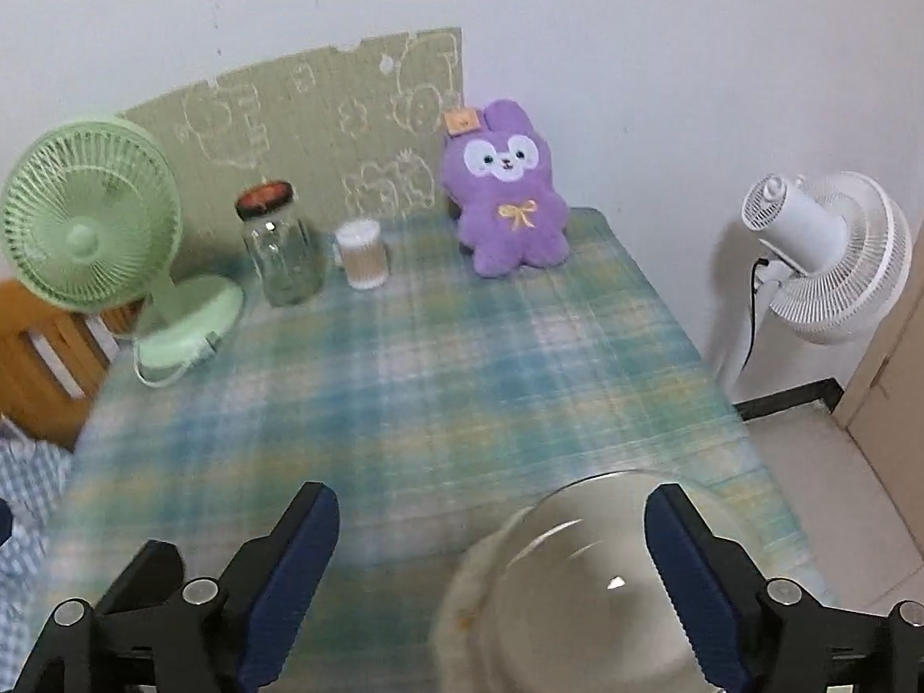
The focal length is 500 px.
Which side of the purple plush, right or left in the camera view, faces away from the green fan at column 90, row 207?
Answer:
Right.
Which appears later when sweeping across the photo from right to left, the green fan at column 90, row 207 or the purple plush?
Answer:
The green fan.
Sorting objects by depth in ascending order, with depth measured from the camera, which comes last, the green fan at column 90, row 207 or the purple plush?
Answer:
The purple plush.
